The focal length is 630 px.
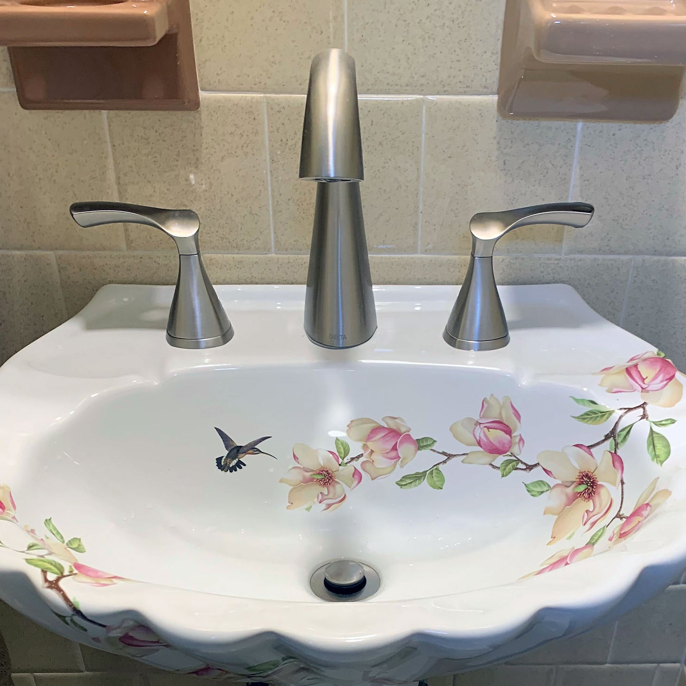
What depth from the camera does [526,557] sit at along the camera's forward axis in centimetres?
48

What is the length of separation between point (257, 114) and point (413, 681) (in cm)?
49

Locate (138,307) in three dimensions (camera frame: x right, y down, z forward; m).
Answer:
(-0.21, -0.04, 0.64)

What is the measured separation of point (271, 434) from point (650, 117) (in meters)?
0.46

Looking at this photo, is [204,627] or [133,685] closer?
[204,627]

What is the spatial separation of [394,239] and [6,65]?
40 centimetres

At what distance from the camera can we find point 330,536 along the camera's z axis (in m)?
0.56

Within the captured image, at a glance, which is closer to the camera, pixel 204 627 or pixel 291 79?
pixel 204 627

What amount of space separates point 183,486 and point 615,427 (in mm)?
359

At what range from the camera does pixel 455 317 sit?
577 millimetres

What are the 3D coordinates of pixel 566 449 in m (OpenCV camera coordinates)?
(0.19, 0.09, 0.52)

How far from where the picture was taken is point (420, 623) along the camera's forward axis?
0.30 metres

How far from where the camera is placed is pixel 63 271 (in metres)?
0.66

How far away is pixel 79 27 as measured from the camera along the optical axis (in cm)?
45

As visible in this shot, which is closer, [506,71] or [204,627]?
[204,627]

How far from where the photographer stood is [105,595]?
32 cm

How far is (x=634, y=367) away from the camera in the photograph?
1.72ft

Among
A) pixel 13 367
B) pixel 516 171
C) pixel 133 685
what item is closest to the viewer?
pixel 13 367

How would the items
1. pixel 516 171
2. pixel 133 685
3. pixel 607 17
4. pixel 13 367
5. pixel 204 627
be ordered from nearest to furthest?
pixel 204 627 < pixel 607 17 < pixel 13 367 < pixel 516 171 < pixel 133 685

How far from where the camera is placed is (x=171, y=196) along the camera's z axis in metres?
0.63

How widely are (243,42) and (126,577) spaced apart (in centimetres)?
46

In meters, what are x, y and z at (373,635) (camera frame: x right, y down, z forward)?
(0.01, 0.14, 0.30)

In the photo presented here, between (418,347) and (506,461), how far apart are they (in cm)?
13
